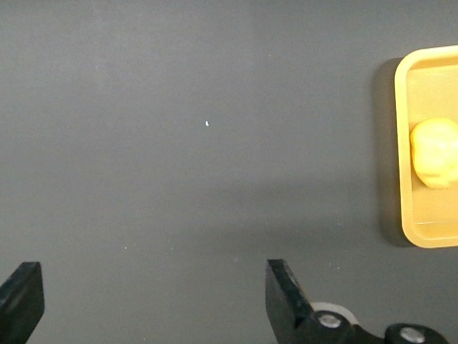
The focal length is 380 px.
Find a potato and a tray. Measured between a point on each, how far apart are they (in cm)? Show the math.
Potato: at (439, 152), depth ≈ 47.9 cm
Tray: at (401, 147), depth ≈ 49.8 cm
Gap across the image ≈ 3.9 cm
Depth gap = 49.8 − 47.9 = 1.9 cm
Total distance = √(gap across the image² + depth gap²) = √(3.9² + 1.9²) = 4.3 cm
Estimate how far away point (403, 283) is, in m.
0.540
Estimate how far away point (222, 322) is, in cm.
55.8
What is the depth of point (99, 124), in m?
0.538
